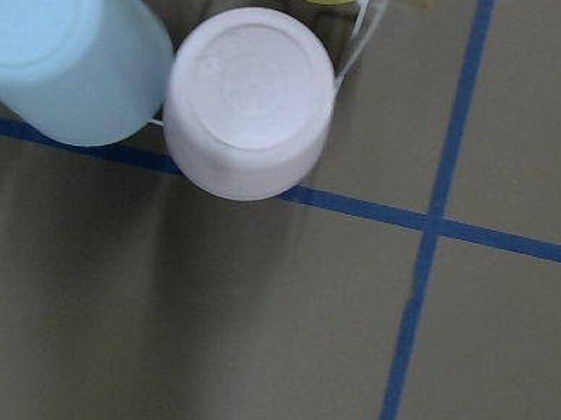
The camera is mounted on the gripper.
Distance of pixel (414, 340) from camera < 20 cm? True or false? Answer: False
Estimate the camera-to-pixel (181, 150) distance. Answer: 24.8 cm.
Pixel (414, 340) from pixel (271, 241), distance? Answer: Roughly 10.0 cm.
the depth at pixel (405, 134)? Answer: It's 38.8 cm away.
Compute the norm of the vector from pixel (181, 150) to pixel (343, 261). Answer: Around 16.7 cm, point to point.
